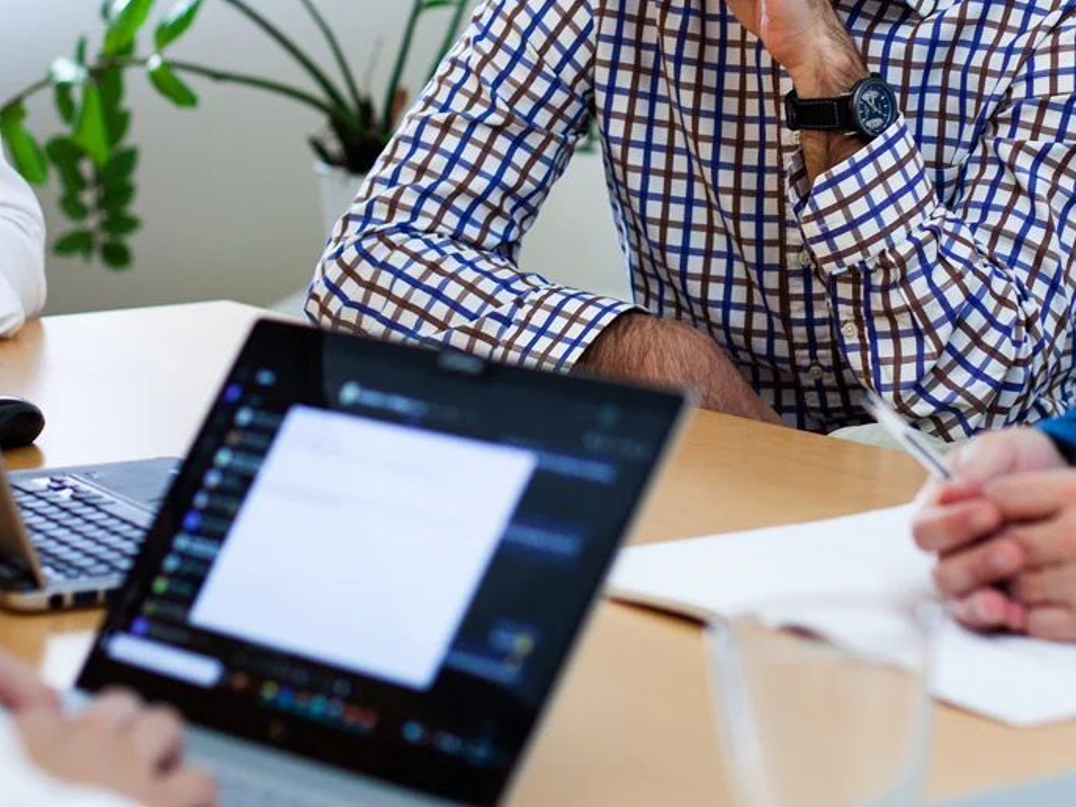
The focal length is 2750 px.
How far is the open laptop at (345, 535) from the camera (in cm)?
124.8
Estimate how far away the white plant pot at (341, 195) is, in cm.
443.2
